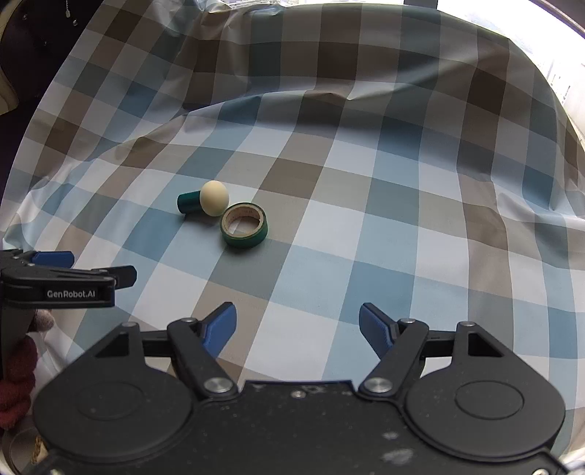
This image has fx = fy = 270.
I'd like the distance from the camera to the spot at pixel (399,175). Roughly 33.3 centimeters.
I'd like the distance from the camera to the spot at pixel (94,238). Roughly 27.6 centimeters.
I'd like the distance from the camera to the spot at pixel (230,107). Roughly 38.8 centimeters.
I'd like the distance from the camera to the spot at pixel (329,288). Roughly 24.5 centimeters.
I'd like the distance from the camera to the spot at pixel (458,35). Roughly 27.7 centimeters.
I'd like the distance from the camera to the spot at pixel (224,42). Roughly 36.2 centimeters.
